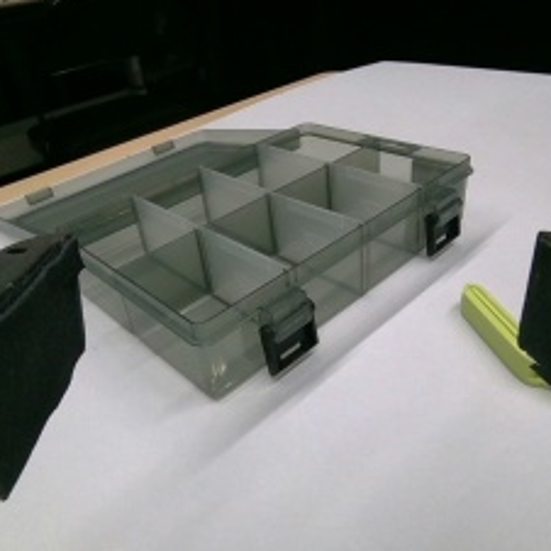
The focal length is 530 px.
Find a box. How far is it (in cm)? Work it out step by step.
Position in the image: (196, 266)
Opposite edges: (98, 306), (469, 164)
Apparent span = sqrt((469 - 98)^2 + (306 - 164)^2) = 397 px
True span ≈ 21.2 cm
Depth = focal length * true span / apparent span = 530 * 21.2 / 397 = 28.3 cm
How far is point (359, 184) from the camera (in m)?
0.300
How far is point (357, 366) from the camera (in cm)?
22.2
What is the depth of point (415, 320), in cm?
24.4
